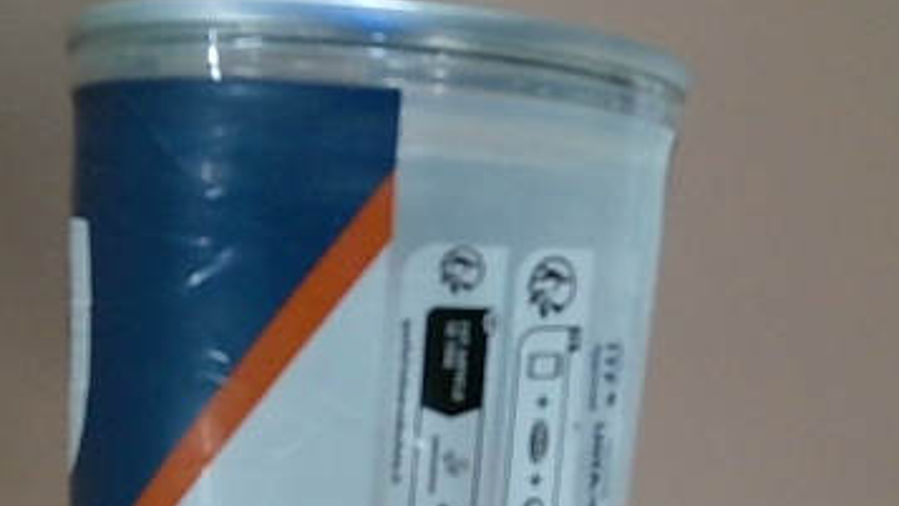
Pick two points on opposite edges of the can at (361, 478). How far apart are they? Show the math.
Physical size ≈ 6.8 cm
Edges: (75, 476), (626, 481)
Size in pixels = sqrt((626 - 75)^2 + (481 - 476)^2) = 551 px
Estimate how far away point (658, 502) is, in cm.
28.4
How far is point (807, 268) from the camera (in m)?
0.29
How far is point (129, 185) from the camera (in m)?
0.10
